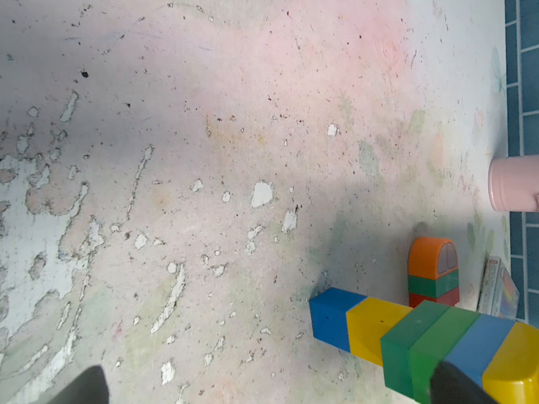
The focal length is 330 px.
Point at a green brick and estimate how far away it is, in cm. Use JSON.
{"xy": [417, 321], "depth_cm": 23.1}
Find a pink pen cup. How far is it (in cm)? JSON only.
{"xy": [531, 182], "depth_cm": 53.0}
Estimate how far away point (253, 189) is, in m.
0.247
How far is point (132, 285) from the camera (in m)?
0.190
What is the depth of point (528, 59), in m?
0.699
